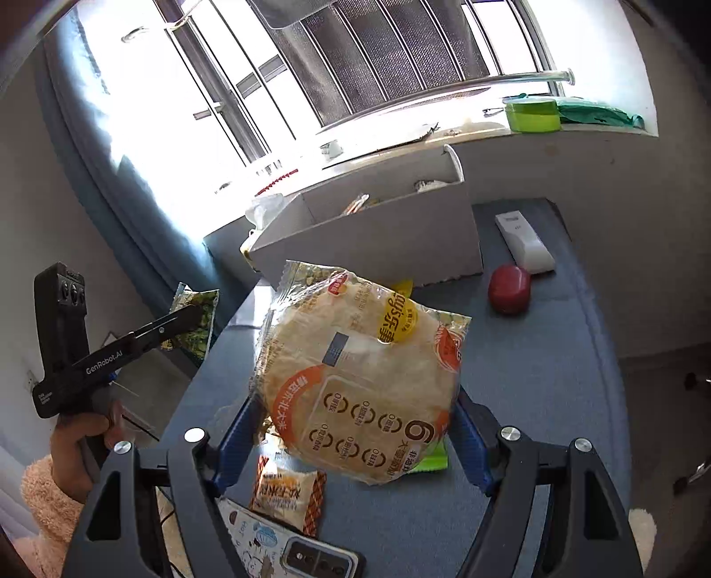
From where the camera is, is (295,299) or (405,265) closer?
(295,299)

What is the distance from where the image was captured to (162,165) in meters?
0.583

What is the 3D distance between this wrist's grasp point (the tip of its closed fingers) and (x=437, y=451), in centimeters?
11.0

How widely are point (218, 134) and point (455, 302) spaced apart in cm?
109.3

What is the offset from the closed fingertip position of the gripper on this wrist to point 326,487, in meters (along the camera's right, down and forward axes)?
(-0.022, 0.119, 0.070)

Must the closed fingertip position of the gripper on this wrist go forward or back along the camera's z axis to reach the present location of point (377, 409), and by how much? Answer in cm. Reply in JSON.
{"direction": "back", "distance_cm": 4.6}

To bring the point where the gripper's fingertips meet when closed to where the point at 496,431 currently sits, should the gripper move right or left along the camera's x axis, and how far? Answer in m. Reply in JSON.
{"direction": "right", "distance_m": 0.044}

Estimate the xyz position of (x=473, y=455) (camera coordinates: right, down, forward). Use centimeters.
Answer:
(3.8, 4.5, 6.9)

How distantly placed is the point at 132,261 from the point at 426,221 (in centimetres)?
79.9

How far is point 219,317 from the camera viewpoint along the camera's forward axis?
0.756 metres

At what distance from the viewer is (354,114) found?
2.441 ft

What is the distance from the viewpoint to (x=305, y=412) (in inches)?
3.34

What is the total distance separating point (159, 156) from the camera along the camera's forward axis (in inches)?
22.51

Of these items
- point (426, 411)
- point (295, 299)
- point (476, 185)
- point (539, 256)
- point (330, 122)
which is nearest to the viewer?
point (426, 411)

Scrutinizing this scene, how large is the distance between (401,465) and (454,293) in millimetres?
254

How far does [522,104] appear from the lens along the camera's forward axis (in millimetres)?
271

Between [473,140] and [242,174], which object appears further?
[242,174]

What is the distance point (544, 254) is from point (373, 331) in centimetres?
26.9

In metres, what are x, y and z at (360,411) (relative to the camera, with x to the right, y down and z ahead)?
(0.003, 0.033, 0.083)

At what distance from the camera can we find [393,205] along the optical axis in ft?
0.882

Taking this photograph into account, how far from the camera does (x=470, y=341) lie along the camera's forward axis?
0.812 feet

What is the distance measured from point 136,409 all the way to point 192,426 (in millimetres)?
763

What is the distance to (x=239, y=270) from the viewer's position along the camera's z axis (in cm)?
77.7

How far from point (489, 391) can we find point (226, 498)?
274 millimetres

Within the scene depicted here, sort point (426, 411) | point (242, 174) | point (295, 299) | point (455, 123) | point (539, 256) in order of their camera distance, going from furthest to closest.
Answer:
point (242, 174), point (455, 123), point (539, 256), point (295, 299), point (426, 411)

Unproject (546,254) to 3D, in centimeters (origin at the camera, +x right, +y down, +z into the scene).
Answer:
(22.1, -5.9, 24.6)

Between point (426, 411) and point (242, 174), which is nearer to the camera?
point (426, 411)
